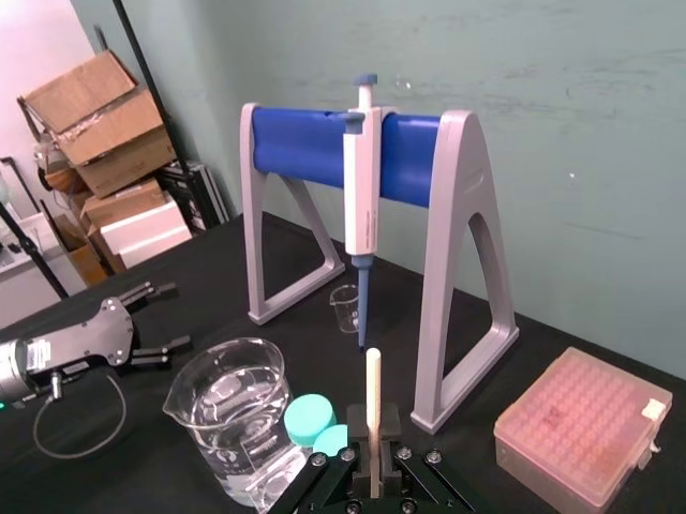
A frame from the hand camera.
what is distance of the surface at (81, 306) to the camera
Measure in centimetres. 71.9
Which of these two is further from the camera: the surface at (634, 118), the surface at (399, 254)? surface at (399, 254)
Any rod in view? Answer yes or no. yes
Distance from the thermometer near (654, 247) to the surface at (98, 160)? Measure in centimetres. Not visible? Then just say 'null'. null
